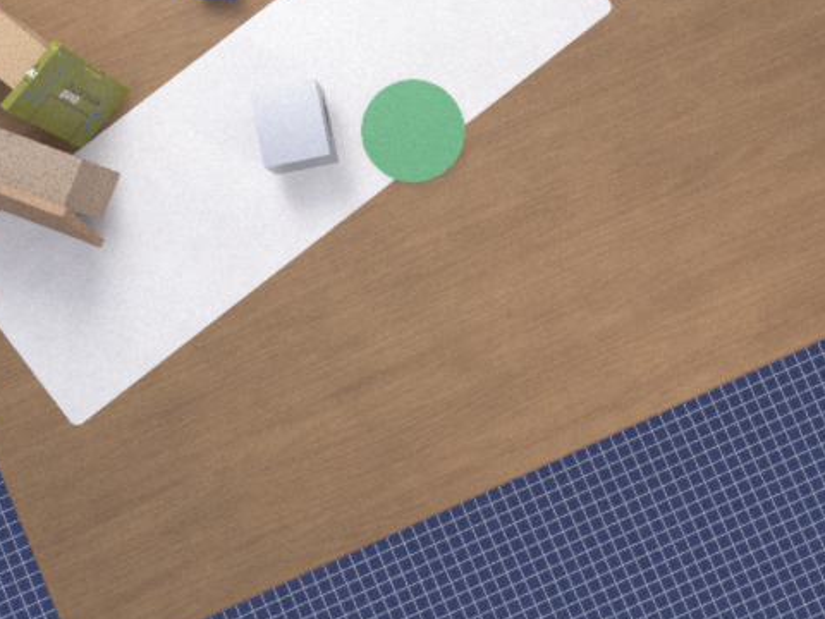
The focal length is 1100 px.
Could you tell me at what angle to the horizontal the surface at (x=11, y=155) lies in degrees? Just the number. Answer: 0
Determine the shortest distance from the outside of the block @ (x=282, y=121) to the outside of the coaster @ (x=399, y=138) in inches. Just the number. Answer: 1.0
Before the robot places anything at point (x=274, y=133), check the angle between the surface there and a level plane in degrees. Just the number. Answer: 0
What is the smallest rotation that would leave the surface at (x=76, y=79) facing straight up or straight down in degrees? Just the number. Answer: 78
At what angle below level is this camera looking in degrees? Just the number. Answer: 86
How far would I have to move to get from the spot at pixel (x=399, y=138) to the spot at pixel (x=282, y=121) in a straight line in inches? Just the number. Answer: 4.5
